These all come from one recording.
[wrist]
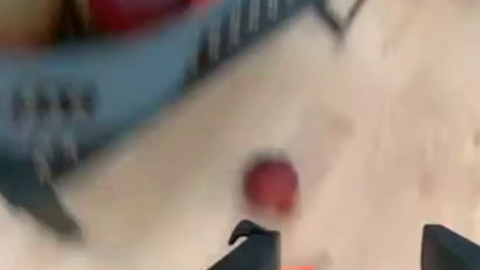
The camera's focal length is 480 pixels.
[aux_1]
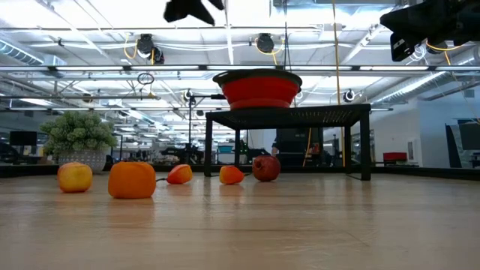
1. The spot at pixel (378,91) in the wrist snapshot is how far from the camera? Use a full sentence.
The spot at pixel (378,91) in the wrist snapshot lies at roughly 44.6 cm from the camera.
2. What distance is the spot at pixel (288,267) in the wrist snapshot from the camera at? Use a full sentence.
The scene depth at the spot at pixel (288,267) in the wrist snapshot is 37.9 cm.
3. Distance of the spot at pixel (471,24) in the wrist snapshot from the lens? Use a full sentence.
The spot at pixel (471,24) in the wrist snapshot is at a depth of 49.0 cm.
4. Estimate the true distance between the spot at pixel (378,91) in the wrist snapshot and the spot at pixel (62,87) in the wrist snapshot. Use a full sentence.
The direct distance between the spot at pixel (378,91) in the wrist snapshot and the spot at pixel (62,87) in the wrist snapshot works out to 33.3 cm.
